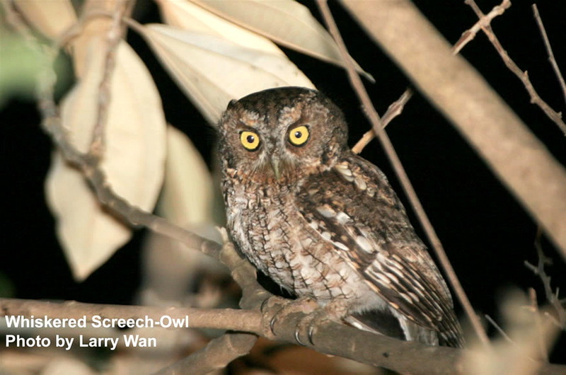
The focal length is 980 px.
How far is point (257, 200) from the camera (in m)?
0.557
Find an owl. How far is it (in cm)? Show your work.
Pixel: (327, 218)
Opposite edges: (229, 104), (454, 346)
Apparent size = sqrt((454 - 229)^2 + (346 - 104)^2) = 330 px
True size ≈ 18.5 cm
Distance from the camera = focal length * true size / apparent size = 980 * 18.5 / 330 = 54.9 cm
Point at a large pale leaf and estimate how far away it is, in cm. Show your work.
Pixel: (118, 160)
Opposite edges: (84, 277), (126, 44)
Apparent size = sqrt((126 - 84)^2 + (277 - 44)^2) = 237 px
True size ≈ 10.9 cm
Distance from the camera = focal length * true size / apparent size = 980 * 10.9 / 237 = 45.1 cm
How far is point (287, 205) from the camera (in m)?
0.543
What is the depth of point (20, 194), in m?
0.690
